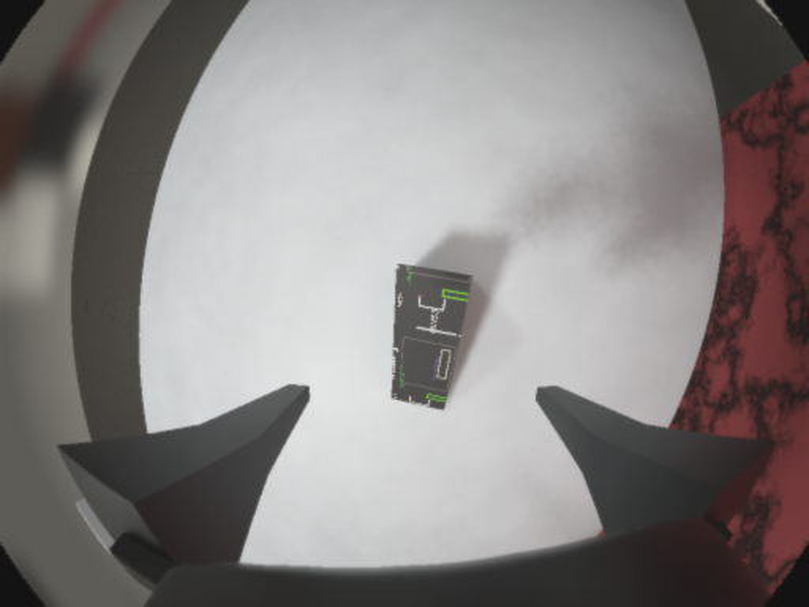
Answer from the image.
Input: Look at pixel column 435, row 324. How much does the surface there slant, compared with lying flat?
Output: 25°
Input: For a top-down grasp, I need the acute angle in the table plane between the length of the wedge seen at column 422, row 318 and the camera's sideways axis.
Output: 81°
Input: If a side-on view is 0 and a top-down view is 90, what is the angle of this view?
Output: 77°
